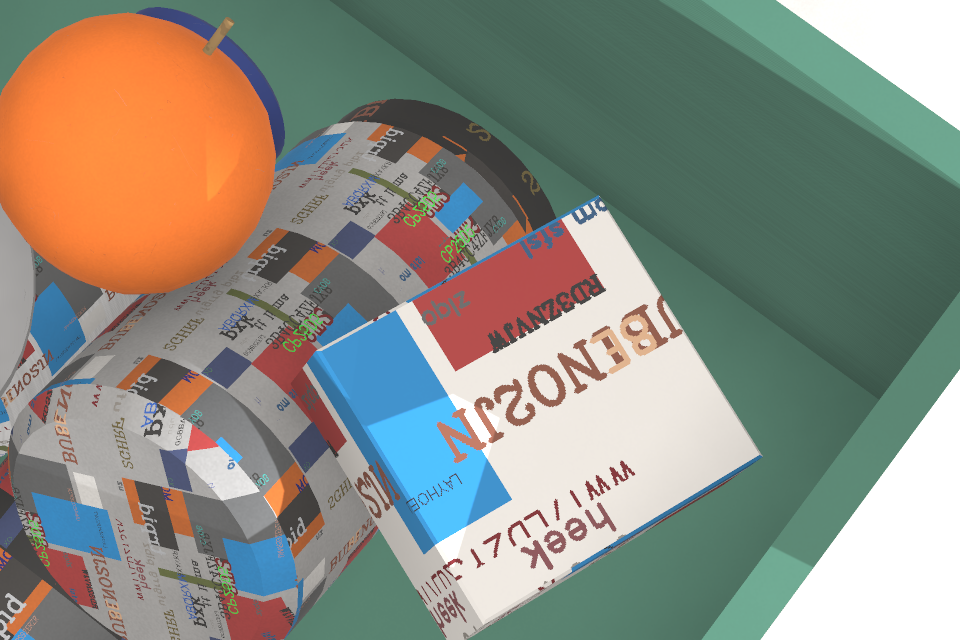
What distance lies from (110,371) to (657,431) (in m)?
0.13

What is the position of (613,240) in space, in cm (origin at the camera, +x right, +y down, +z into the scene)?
(3.2, -1.9, 77.4)

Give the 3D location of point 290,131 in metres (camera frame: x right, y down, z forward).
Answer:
(-0.057, -0.057, 0.964)

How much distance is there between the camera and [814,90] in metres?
0.75

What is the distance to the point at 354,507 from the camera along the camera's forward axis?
0.79 metres

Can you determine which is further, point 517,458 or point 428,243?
point 428,243

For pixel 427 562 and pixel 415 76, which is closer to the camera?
pixel 427 562

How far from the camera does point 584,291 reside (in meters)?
0.77

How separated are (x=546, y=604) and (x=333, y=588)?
6.2cm

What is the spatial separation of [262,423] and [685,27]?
140mm

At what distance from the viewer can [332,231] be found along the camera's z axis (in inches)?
31.87

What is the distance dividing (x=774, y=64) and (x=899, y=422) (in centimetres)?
9.1

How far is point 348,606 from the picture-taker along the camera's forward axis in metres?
0.93

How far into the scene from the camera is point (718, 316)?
952 mm

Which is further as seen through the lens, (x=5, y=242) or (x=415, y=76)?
(x=415, y=76)

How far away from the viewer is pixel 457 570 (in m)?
0.74

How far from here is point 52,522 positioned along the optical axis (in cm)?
79.5
